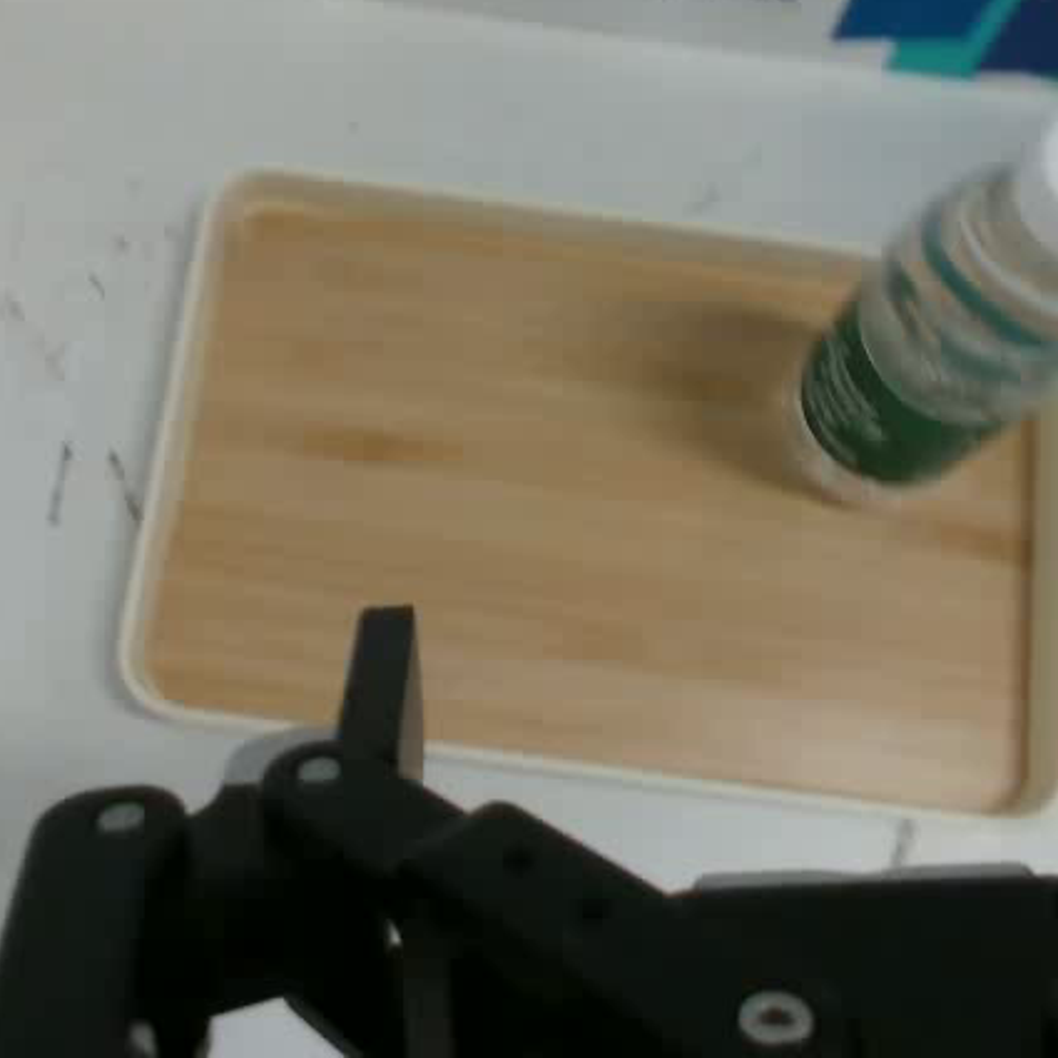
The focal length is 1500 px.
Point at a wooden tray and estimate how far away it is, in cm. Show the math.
Location: (489, 416)
Edges: (580, 768), (651, 228)
Apparent span = √((651 - 580)² + (768 - 228)²) = 545 px
True span ≈ 18.7 cm
Distance from the camera = focal length · true span / apparent span = 1500 · 18.7 / 545 = 51.5 cm
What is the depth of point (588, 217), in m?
0.521
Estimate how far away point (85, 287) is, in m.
0.513
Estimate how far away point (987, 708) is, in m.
0.497
